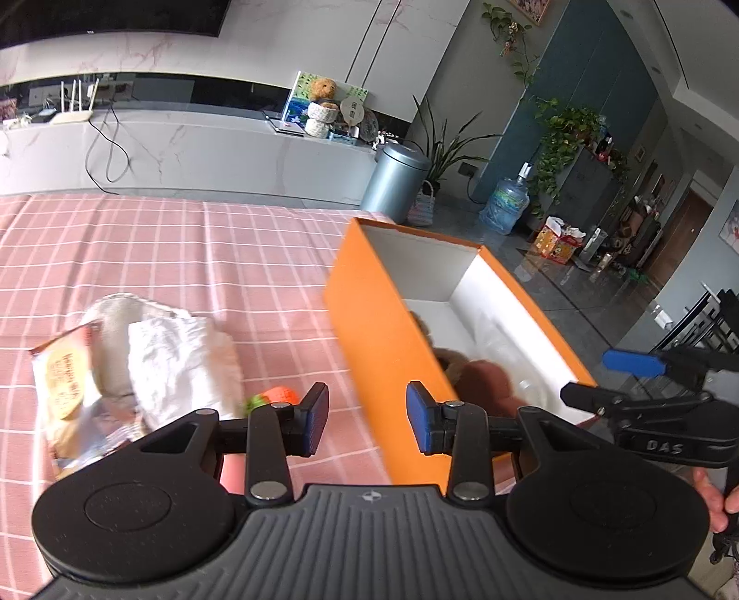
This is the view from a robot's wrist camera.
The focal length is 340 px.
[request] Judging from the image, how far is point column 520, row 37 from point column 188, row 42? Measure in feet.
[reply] Looks like 6.4 feet.
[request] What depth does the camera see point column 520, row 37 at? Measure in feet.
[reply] I'd say 5.1 feet.
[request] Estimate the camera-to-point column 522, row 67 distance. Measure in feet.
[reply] The camera is 5.7 feet from point column 522, row 67.
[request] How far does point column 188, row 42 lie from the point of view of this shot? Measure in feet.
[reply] The camera is 3.3 feet from point column 188, row 42.
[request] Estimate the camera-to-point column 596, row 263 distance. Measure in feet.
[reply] Depth: 10.8 feet.
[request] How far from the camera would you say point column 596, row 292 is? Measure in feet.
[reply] 8.2 feet from the camera.
